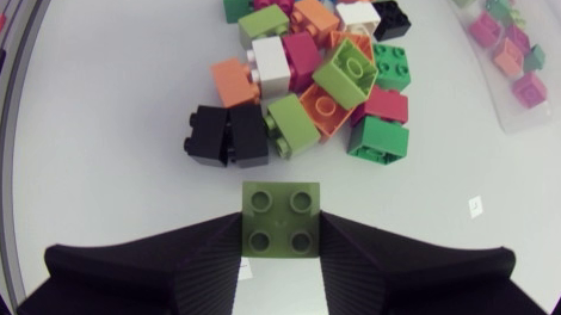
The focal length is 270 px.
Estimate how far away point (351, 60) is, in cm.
15.9
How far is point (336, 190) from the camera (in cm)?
18.2
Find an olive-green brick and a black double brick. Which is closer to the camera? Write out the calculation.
Olive-green brick: pixel (281, 221), depth ≈ 9.8 cm
Black double brick: pixel (226, 135), depth ≈ 16.1 cm
Compare the depths: 9.8 < 16.1
Answer: olive-green brick
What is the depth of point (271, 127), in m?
0.162
